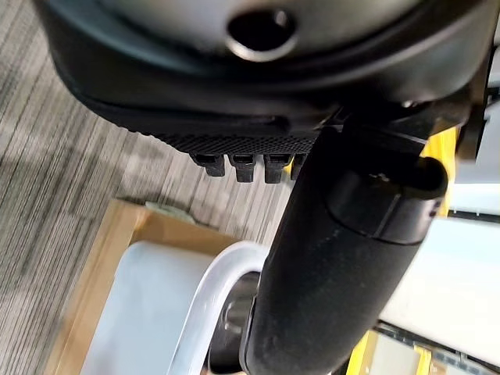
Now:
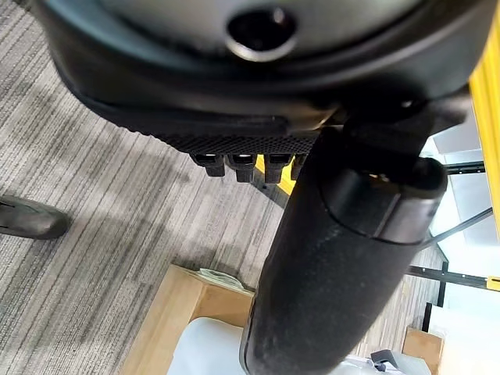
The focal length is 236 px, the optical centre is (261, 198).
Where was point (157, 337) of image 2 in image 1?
[103, 265]
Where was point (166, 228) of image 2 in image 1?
[100, 158]
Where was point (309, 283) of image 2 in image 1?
on the gripper
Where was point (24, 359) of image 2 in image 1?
out of view
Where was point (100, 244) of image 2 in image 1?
[24, 175]
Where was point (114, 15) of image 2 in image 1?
on the gripper
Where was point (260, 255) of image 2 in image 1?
[212, 193]
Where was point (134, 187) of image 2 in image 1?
[56, 113]
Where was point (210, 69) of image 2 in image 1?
on the gripper
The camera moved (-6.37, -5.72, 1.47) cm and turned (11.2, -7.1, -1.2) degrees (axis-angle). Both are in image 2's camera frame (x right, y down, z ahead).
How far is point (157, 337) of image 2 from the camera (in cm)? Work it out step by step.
Match in image 1: (103, 265)
Lens distortion: small
Corrected for the turn = (103, 265) rotated by (-11.2, 7.1, 1.2) degrees = (131, 308)
Parallax in y = 308 − 337 = -29 px
Pixels from centre = 308 − 198 = 110 px
Depth = (focal length × move down − pixels from centre × move ahead) ÷ parallax = (236 × (-5.72) − 110 × 1.47) ÷ (-29) = (-1349.92 − 161.7) ÷ (-29) = -1511.62 ÷ (-29) = 52.1 cm
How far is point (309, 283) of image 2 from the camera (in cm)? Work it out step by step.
Match in image 1: it moves with the camera, so can't triangulate
Estimated depth ≈ 7.2 cm
